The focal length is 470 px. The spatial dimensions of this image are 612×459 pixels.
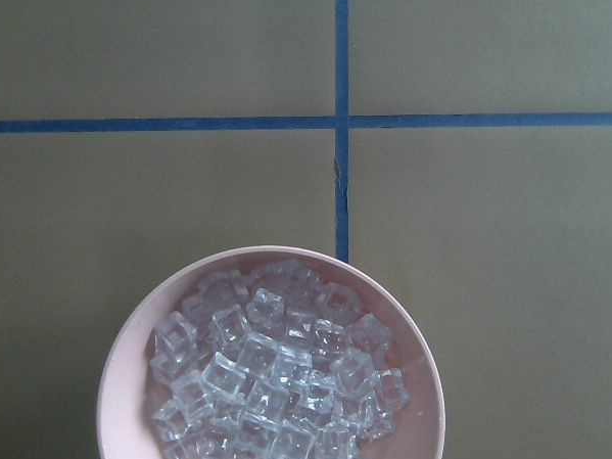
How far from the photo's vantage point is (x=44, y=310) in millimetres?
375

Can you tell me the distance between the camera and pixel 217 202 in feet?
1.229

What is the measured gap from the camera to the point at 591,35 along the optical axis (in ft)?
1.224

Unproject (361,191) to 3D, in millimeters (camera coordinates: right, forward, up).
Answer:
(43, 373, 30)

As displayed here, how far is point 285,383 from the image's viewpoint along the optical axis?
1.027 ft

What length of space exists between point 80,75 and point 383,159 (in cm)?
25.3

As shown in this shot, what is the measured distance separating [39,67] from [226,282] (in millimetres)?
242

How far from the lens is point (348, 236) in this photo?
372mm

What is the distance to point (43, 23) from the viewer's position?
37.9cm

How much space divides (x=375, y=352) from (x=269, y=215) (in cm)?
13.2

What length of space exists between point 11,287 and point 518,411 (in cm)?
41.2

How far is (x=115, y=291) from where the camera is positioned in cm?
37.4

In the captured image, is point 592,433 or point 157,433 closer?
point 157,433

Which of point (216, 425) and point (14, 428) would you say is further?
point (14, 428)

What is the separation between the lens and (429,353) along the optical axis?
10.76 inches

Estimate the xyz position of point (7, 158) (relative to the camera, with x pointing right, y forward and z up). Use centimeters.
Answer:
(-24.1, 37.7, 5.7)

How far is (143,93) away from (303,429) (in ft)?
0.923

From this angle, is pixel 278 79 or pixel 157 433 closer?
pixel 157 433

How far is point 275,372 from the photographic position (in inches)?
12.33

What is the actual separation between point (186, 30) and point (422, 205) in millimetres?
235

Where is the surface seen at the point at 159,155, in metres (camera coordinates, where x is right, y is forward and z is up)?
(-0.117, 0.376, 0.059)
